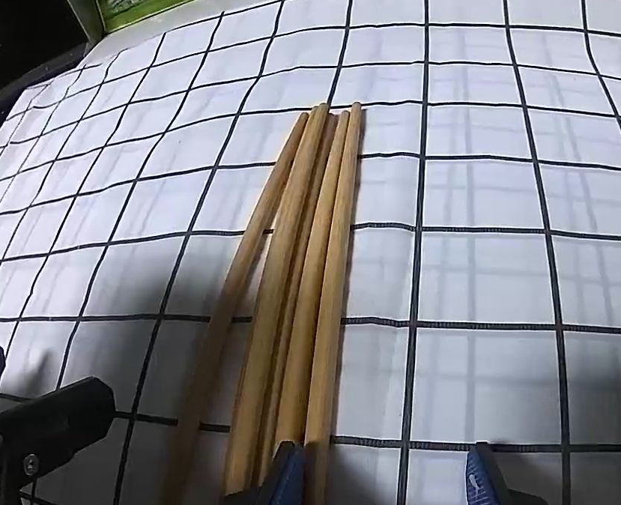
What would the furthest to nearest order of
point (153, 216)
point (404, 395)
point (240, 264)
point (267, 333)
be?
point (153, 216), point (240, 264), point (267, 333), point (404, 395)

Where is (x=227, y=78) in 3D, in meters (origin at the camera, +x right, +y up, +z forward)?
(-0.052, 0.106, 0.262)

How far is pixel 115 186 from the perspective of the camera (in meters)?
0.229

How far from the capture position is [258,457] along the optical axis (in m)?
0.126

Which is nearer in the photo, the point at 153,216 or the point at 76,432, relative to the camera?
the point at 76,432

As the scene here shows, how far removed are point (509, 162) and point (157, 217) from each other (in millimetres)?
152

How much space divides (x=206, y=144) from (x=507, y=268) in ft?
0.508

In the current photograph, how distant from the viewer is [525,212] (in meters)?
0.156

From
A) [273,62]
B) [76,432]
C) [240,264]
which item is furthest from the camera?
[273,62]

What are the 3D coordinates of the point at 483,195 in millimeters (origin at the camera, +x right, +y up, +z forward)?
(64, 23, 165)

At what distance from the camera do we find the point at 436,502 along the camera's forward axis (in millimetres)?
107

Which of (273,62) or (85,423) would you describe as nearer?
(85,423)

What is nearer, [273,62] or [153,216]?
[153,216]

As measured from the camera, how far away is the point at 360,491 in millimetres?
114

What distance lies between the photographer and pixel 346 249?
163 mm

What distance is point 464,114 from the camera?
0.643ft

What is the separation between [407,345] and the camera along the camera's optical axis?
5.39 inches

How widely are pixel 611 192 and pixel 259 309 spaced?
0.465ft

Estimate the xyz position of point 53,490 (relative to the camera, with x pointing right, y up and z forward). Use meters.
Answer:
(-0.101, -0.081, 0.137)

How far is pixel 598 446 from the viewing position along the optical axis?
10.2 centimetres

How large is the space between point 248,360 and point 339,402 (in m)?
0.034

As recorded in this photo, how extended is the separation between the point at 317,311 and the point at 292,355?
0.69 inches

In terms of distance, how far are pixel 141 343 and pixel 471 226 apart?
0.128 m
